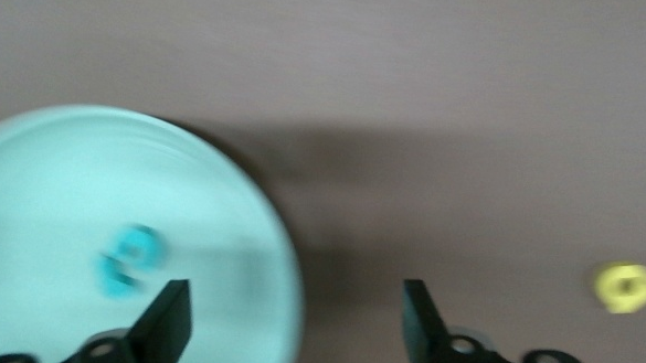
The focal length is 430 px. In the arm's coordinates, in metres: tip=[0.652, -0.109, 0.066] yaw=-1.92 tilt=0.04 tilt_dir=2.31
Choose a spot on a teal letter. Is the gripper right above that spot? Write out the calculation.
Teal letter: at (129, 258)
Going straight down, the gripper lands at: (307, 227)
Error right in the image ≈ -0.098 m
Error up in the image ≈ -0.014 m
Image right, in the arm's axes = (cos(yaw), sin(yaw)) = (cos(-1.92), sin(-1.92)) = (-0.342, -0.940)
Image up, in the arm's axes = (-sin(yaw), cos(yaw)) = (0.940, -0.342)
Move = error right × image right + error up × image up = -0.098 × (-0.342, -0.940) + (-0.014) × (0.940, -0.342) = (0.020, 0.097) m
Goal = tip + move = (0.652, -0.109) + (0.020, 0.097) = (0.672, -0.012) m
Distance to move = √(0.020² + 0.097²) = 0.099 m
Lined up (within 0.02 m)? 0.099 ≥ 0.02, so no
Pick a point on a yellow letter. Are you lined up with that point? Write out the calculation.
Yellow letter: at (627, 286)
Going straight down, the gripper lands at: (307, 227)
Error right in the image ≈ 0.176 m
Error up in the image ≈ -0.034 m
Image right, in the arm's axes = (cos(yaw), sin(yaw)) = (cos(-1.92), sin(-1.92)) = (-0.342, -0.940)
Image up, in the arm's axes = (-sin(yaw), cos(yaw)) = (0.940, -0.342)
Move = error right × image right + error up × image up = 0.176 × (-0.342, -0.940) + (-0.034) × (0.940, -0.342) = (-0.092, -0.154) m
Goal = tip + move = (0.652, -0.109) + (-0.092, -0.154) = (0.560, -0.263) m
Distance to move = √((-0.092)² + (-0.154)²) = 0.179 m
Lined up (within 0.02 m)? 0.179 ≥ 0.02, so no
